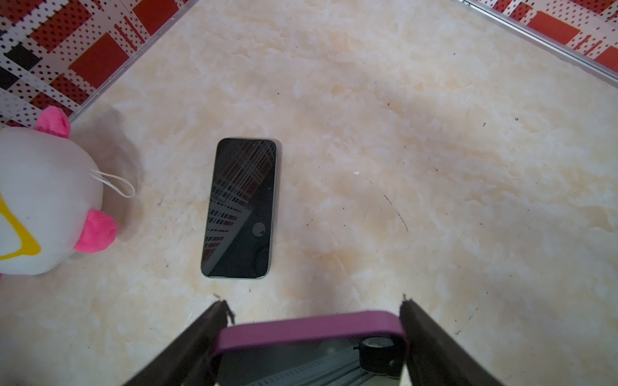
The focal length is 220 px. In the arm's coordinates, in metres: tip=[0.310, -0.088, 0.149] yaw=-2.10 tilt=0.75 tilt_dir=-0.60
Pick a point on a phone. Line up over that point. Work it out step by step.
Phone: pixel (311, 326)
Spot straight below the gripper: (311, 316)
Error right in the picture ≈ -0.002 m
Error up in the picture ≈ 0.001 m
Picture right, in the arm's axes = (cos(yaw), sin(yaw)) = (cos(-2.10), sin(-2.10)) = (-0.505, -0.863)
Picture up, in the arm's axes = (-sin(yaw), cos(yaw)) = (0.863, -0.505)
Move = error right × picture right + error up × picture up = -0.002 × (-0.505, -0.863) + 0.001 × (0.863, -0.505) = (0.002, 0.001) m
Goal = tip + move = (0.310, -0.088) + (0.002, 0.001) = (0.312, -0.087) m
Length of the move = √(0.002² + 0.001²) = 0.002 m
Already lined up (within 0.02 m)? 0.002 < 0.02, so yes
